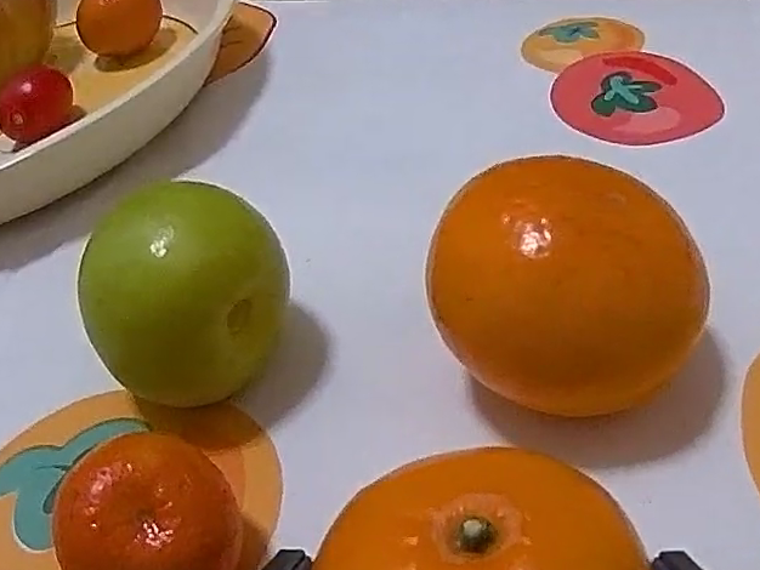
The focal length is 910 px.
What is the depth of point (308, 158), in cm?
28.8
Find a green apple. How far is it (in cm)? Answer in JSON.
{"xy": [183, 292], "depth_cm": 18.7}
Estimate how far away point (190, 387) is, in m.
0.198
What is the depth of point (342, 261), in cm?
25.0
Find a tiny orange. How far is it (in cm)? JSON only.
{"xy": [119, 13], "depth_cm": 33.0}
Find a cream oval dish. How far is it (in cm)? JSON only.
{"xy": [169, 93], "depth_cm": 28.1}
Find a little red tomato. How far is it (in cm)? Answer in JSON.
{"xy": [32, 102], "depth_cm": 29.2}
